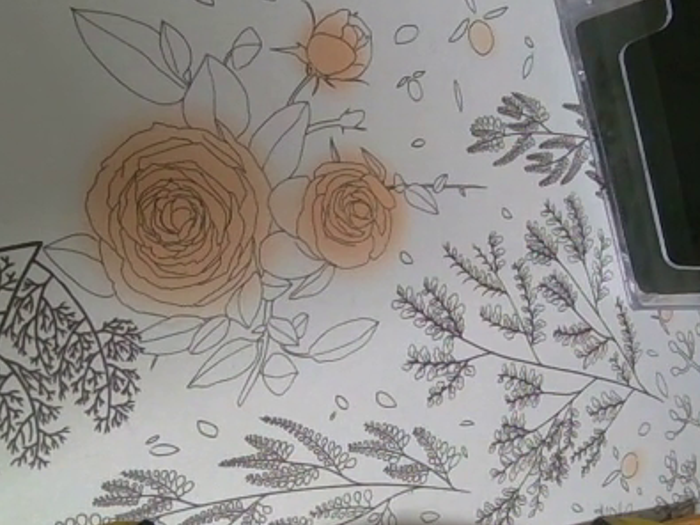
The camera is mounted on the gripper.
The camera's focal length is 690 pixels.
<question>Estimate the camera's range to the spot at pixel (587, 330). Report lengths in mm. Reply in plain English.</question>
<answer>The estimated depth of the spot at pixel (587, 330) from the camera is 217 mm.</answer>
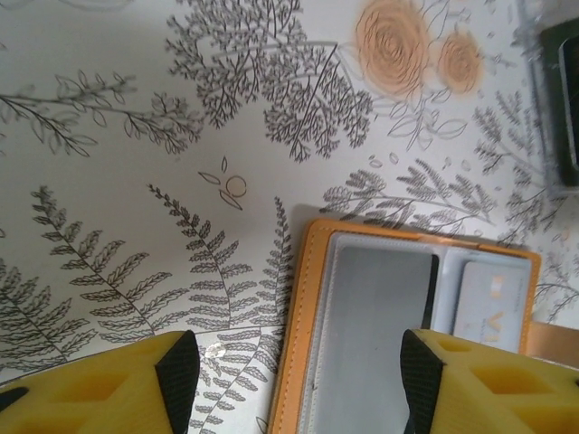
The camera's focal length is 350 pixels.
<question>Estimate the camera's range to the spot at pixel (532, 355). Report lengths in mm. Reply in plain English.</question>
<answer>The estimated depth of the spot at pixel (532, 355) from the camera is 212 mm.</answer>
